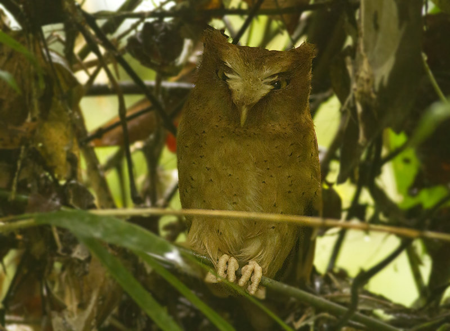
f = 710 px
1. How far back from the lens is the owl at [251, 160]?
Approximately 44.0 cm.
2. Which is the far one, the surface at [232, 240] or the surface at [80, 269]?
I'd go with the surface at [80, 269].
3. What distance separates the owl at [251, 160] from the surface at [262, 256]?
About 7.1 cm, straight-line.
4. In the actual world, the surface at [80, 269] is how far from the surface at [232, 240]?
Around 16.7 cm, point to point.
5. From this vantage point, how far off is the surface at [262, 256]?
Its depth is about 46.9 cm.
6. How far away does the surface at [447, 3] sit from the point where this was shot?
53.0 cm from the camera.
